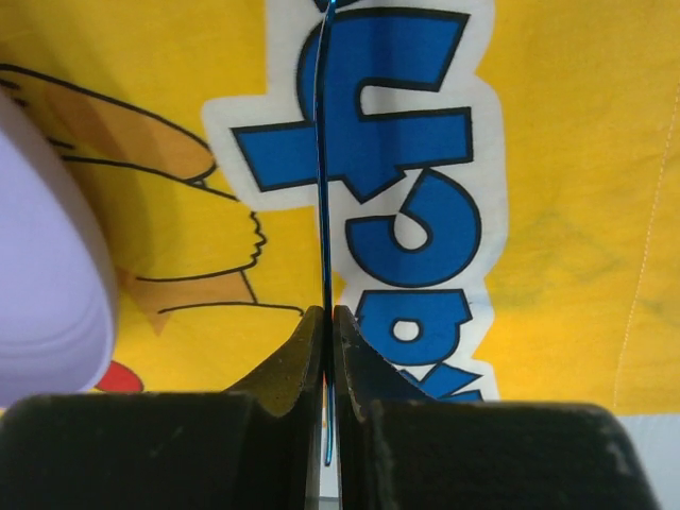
- the thin blue utensil near (322, 159) camera range (millimetres): 124
- point (641, 62) depth value (millimetres): 99
- camera range to point (599, 239) (millimetres): 130
- depth of point (230, 262) (millimetres): 156
- point (15, 152)-point (470, 389) closer to camera: point (15, 152)
- spatial distance the thin blue utensil near (322, 159) to point (393, 16) (millimetres): 42
- which nearer point (9, 259) or point (393, 16): point (393, 16)
